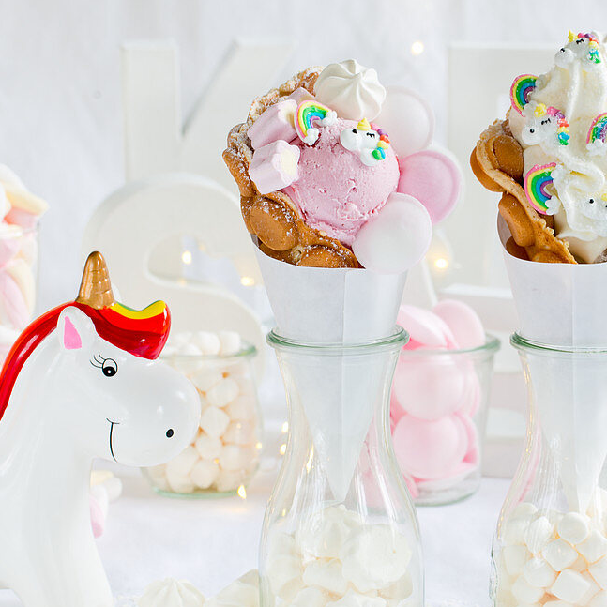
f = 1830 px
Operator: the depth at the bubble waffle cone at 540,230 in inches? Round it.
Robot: 30
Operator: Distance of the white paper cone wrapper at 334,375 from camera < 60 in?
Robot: Yes.
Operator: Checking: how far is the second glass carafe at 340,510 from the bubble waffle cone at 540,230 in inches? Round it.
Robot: 6
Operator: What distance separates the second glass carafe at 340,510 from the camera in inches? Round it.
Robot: 31
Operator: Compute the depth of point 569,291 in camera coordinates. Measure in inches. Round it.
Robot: 30
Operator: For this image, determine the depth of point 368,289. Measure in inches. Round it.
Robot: 30
